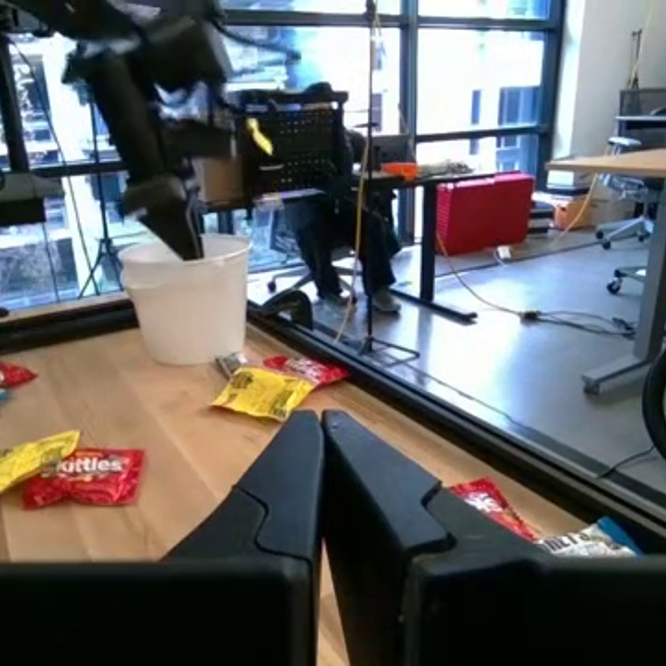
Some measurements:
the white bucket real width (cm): 12.1
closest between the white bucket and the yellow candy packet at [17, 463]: yellow candy packet
